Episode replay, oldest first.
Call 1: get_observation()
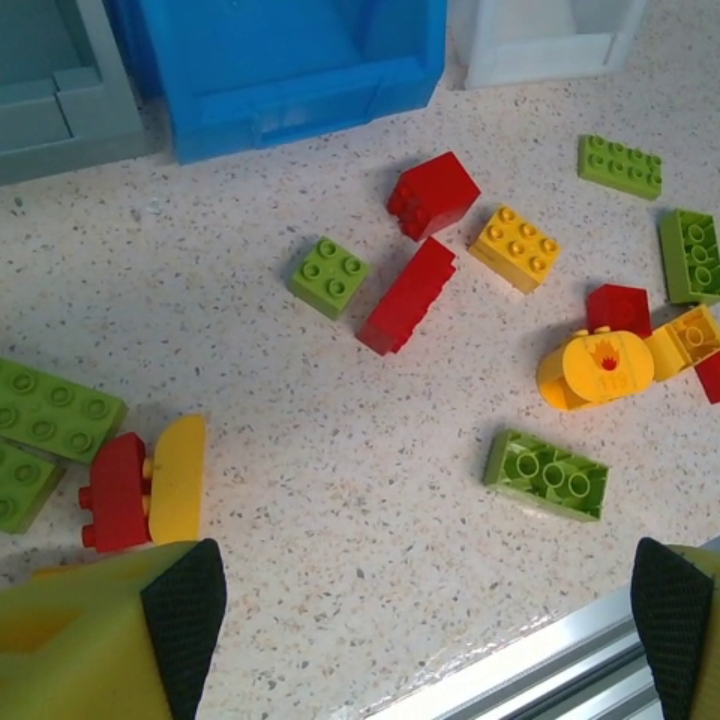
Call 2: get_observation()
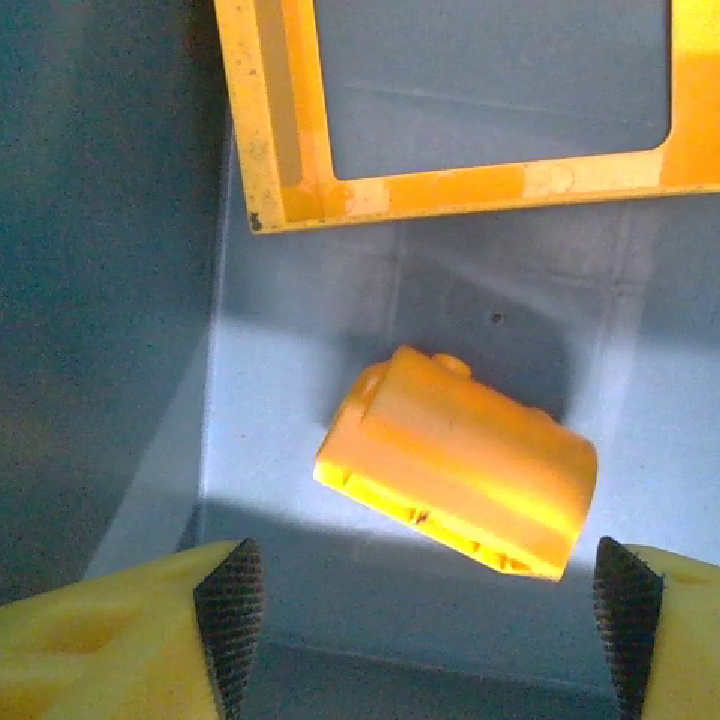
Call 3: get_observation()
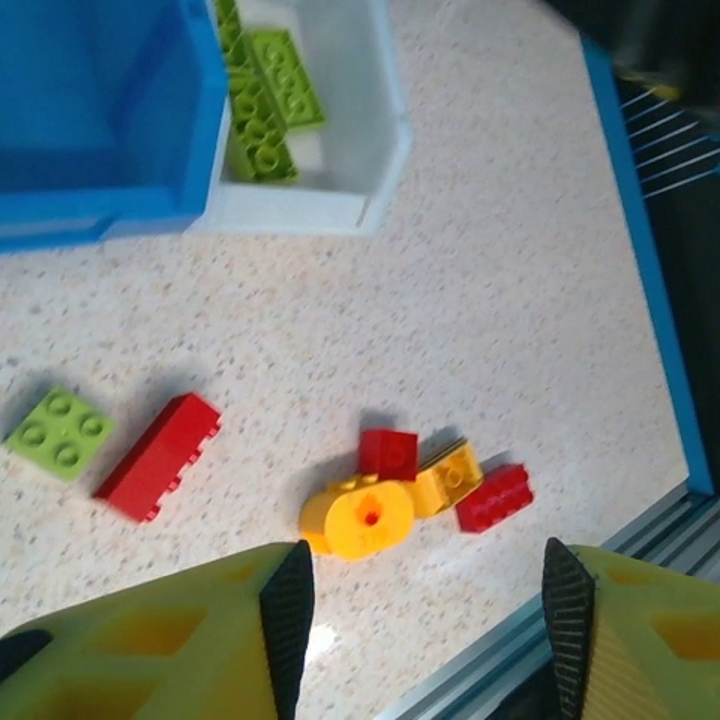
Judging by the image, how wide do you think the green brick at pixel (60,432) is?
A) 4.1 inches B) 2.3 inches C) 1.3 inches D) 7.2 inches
C
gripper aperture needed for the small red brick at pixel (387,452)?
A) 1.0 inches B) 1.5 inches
B
